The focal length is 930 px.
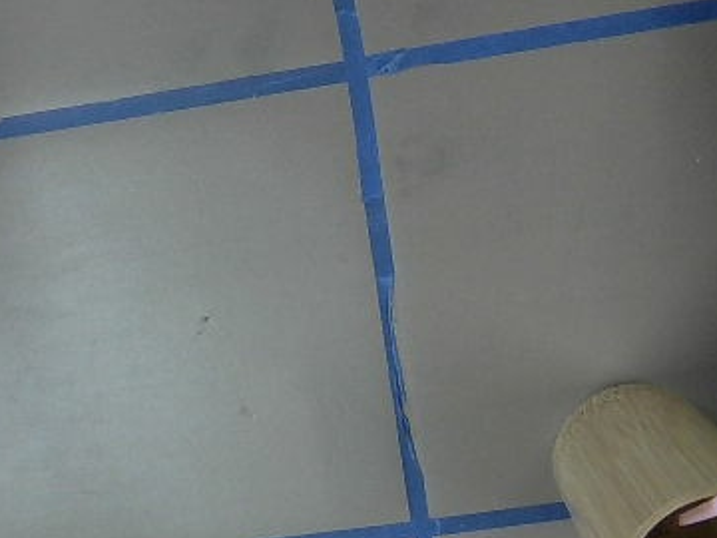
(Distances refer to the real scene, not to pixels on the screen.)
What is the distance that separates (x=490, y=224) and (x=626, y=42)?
10.4 cm

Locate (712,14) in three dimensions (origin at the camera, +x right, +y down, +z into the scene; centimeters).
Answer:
(16.2, -11.7, 43.1)

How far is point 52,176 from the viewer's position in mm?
453

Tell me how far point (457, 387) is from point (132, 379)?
0.545 feet

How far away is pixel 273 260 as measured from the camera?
0.459m

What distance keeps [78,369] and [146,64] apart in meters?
0.158

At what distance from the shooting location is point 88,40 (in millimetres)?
439

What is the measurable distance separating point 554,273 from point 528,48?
0.108m

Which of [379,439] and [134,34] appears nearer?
[134,34]

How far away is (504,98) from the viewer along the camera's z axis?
44.1 centimetres

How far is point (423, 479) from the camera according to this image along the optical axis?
0.480 meters

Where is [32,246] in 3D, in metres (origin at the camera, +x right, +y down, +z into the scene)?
(-0.163, -0.011, 0.460)

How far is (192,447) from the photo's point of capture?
47.9cm

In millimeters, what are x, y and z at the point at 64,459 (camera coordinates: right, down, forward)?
(-155, 100, 483)

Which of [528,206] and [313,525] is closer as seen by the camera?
[528,206]

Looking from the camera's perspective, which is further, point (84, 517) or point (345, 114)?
point (84, 517)

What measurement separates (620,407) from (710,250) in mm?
89

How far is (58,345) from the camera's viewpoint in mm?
470

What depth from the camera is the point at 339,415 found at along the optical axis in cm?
47.4

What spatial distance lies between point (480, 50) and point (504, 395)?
0.559 ft

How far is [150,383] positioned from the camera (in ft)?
1.552
